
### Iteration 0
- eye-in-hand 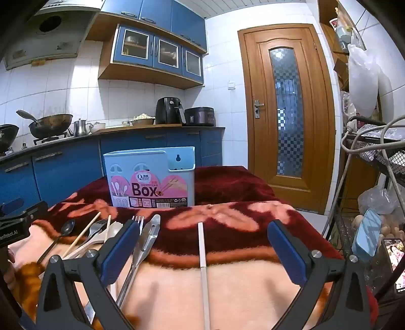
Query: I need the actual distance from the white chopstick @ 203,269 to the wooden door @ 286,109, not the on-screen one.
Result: 57.7 inches
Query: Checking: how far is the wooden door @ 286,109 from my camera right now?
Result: 46.3 inches
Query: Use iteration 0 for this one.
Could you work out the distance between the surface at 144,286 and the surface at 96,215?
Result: 7.3 inches
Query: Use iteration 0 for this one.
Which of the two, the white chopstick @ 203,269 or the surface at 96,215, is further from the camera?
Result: the surface at 96,215

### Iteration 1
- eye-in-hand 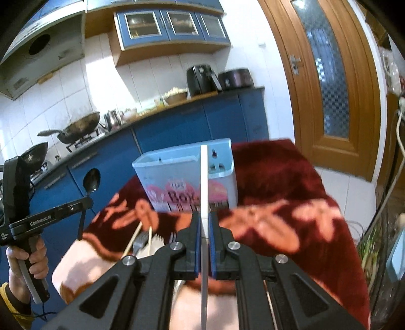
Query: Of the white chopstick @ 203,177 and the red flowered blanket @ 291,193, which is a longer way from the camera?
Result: the red flowered blanket
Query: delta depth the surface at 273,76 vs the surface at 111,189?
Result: 16.3 inches
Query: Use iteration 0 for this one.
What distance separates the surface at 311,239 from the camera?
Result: 6.2 inches
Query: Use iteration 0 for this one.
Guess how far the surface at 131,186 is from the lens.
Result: 11.0 inches

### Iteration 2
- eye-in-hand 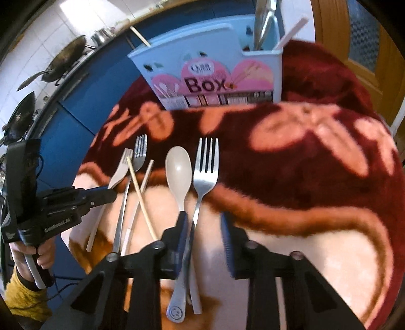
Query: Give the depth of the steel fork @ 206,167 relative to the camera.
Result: 5.9 inches
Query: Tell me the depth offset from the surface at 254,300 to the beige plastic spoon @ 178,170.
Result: 4.5 inches
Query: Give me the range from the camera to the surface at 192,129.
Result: 7.4 inches
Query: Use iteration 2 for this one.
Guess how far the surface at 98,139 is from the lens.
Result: 11.4 inches
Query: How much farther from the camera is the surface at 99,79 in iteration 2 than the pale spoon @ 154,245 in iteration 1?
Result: 8.4 inches
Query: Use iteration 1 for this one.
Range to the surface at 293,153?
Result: 14.1 inches
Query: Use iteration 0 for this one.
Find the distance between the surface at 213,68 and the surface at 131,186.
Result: 67.5 inches
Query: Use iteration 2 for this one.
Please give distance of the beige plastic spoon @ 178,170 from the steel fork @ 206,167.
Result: 1.2 inches
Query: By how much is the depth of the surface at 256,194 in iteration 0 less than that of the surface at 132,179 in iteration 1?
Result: 7.9 inches
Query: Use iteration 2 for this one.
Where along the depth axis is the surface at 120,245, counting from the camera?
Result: 6.0 inches
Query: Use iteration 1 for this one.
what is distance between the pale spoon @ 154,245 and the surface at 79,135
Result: 32.8 inches
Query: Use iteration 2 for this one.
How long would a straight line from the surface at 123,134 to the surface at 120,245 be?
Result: 7.4 inches
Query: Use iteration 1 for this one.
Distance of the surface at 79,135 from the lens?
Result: 25.8 inches
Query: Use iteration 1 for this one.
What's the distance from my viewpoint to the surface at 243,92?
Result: 43.5 inches
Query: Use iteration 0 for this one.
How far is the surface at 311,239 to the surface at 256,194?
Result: 7.0 inches
